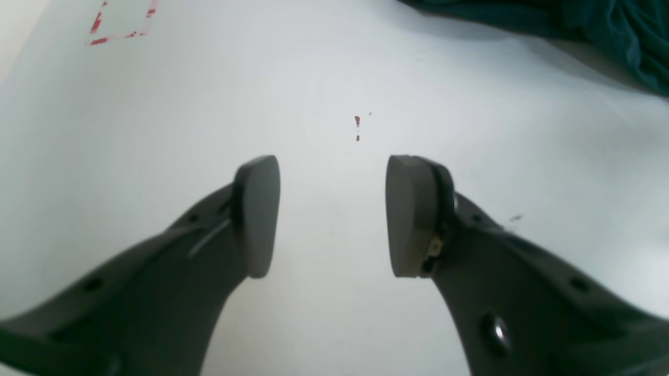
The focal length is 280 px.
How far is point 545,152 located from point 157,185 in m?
0.282

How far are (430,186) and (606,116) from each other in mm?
185

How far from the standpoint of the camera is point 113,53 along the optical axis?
30.4 cm

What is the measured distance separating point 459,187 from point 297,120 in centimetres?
13.3

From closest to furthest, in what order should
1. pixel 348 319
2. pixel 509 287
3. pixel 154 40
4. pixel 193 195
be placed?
1. pixel 509 287
2. pixel 348 319
3. pixel 193 195
4. pixel 154 40

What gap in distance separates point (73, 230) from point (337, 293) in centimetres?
21.8

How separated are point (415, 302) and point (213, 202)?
12.3cm

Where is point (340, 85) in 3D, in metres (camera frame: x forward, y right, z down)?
(0.237, 0.000, -0.088)

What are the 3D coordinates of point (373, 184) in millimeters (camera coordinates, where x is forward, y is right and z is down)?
(194, 23, -4)

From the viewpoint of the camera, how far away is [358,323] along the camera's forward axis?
0.160m

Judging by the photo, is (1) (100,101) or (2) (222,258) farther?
(1) (100,101)

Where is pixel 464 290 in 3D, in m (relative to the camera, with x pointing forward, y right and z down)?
(0.077, 0.034, 0.027)

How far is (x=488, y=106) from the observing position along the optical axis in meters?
0.204

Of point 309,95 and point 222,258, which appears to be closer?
point 222,258

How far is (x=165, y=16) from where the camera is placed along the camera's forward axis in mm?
317

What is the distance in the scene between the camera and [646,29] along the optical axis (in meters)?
0.186

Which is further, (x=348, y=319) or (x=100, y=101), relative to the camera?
(x=100, y=101)

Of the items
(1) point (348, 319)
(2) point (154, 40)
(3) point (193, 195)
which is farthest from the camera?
(2) point (154, 40)

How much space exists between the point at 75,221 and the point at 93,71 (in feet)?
0.572

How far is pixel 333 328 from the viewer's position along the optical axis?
0.161 metres

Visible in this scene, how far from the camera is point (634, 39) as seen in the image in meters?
0.186

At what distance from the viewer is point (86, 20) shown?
343 millimetres

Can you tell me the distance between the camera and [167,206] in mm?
216
